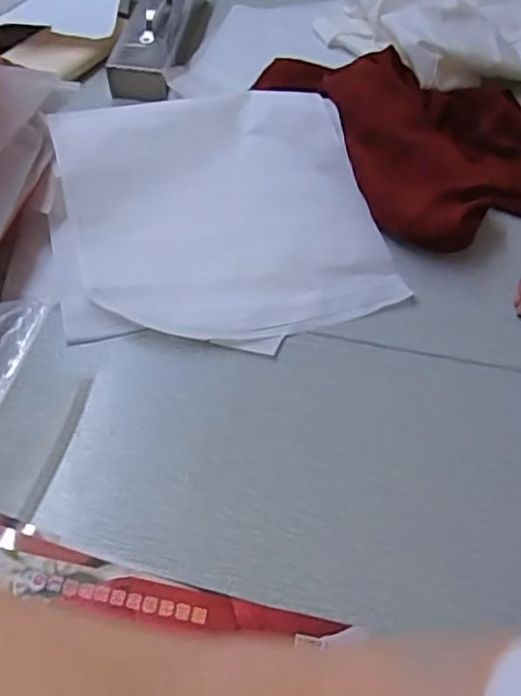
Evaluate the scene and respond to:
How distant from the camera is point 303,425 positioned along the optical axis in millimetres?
542

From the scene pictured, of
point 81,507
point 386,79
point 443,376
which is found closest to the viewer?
point 81,507

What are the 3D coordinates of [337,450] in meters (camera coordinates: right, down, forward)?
(0.066, 0.088, 0.529)

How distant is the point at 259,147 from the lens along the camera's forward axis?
68.6 centimetres

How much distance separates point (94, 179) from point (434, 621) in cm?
51.3

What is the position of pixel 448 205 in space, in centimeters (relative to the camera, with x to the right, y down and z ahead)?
(19.1, -14.5, 61.6)

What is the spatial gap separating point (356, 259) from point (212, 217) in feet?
0.514

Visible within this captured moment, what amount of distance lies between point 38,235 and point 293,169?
0.280 m

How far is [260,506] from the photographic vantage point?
50.0 cm

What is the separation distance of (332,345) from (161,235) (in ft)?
0.676

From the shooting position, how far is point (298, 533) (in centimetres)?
48.5

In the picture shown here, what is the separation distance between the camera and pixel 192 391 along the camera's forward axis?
1.811 feet

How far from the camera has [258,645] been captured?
0.197 m

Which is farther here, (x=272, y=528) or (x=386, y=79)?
(x=386, y=79)

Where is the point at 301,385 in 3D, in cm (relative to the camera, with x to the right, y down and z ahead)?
(3.7, 3.4, 55.9)

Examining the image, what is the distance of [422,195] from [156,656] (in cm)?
53.9

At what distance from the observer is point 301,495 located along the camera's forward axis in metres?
0.505

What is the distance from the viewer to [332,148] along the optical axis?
67.9 centimetres

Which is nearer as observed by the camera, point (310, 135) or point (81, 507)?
point (81, 507)

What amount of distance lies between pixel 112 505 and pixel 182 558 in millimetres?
70

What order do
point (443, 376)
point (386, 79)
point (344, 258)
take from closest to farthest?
point (443, 376), point (344, 258), point (386, 79)

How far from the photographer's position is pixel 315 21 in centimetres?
91.1

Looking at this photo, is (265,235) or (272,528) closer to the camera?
(272,528)
